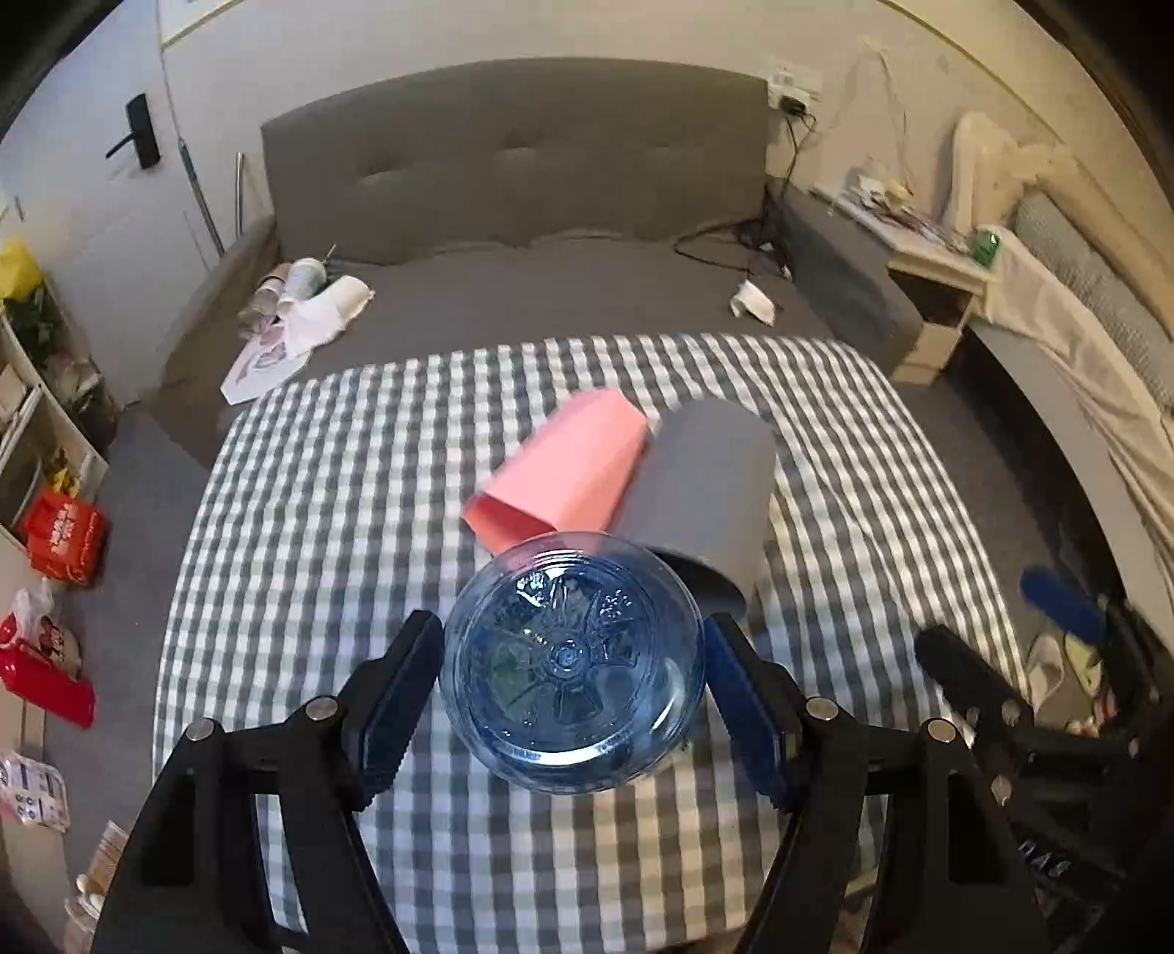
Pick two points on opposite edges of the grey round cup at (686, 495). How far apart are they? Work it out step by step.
Actual size ~ 6.6 cm
Endpoints: (634, 473), (766, 530)
Size in pixels = sqrt((766 - 634)**2 + (530 - 473)**2) = 144 px
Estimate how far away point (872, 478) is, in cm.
26.8
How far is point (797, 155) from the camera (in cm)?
81.8
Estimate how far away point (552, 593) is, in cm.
11.5
